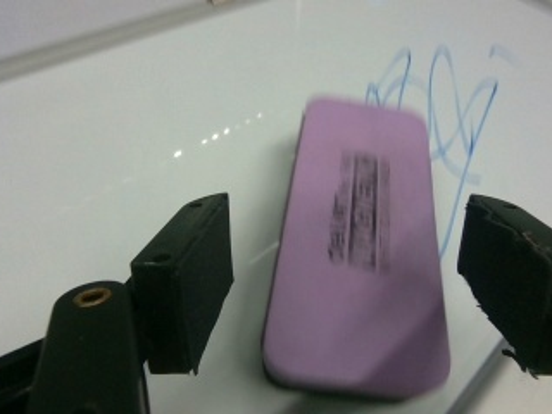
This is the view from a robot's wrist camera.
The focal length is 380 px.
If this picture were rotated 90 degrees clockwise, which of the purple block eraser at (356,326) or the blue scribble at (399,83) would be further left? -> the purple block eraser
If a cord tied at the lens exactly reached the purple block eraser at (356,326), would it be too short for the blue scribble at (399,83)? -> yes
